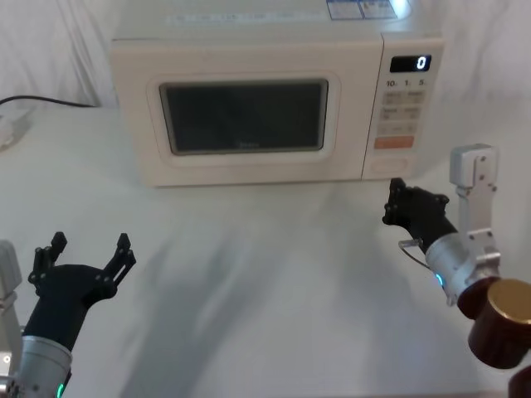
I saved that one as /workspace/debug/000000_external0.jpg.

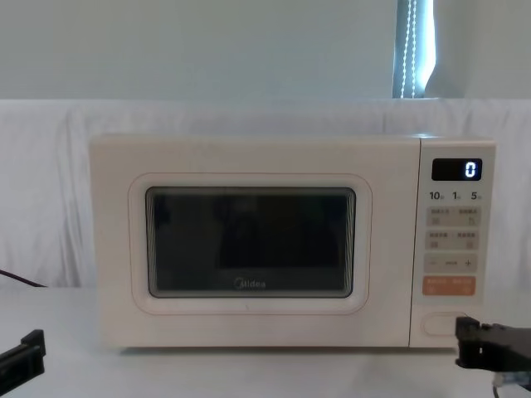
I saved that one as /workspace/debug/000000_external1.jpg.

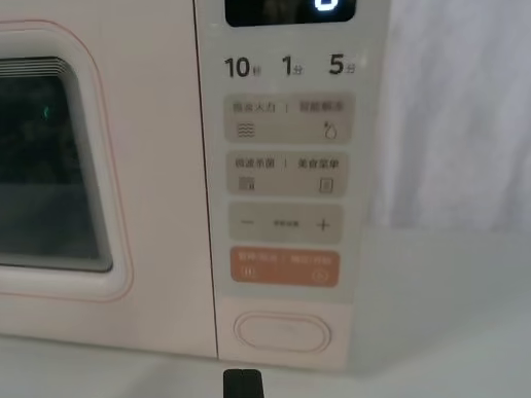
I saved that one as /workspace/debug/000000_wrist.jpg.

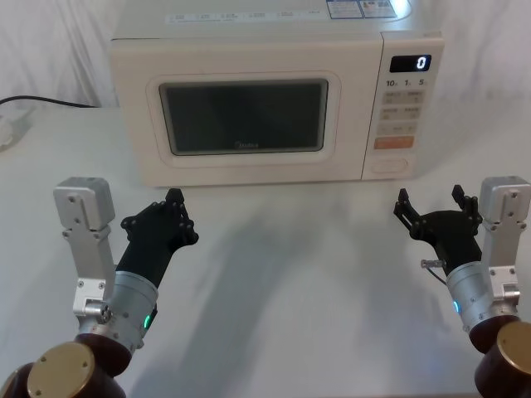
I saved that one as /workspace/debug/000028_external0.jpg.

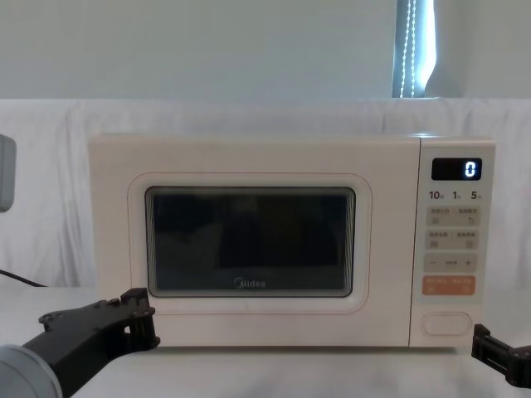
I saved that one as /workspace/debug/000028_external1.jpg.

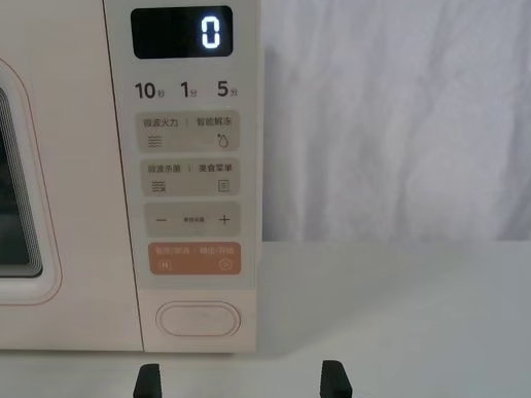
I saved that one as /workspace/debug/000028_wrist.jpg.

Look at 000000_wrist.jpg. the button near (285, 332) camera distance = 24.2 centimetres
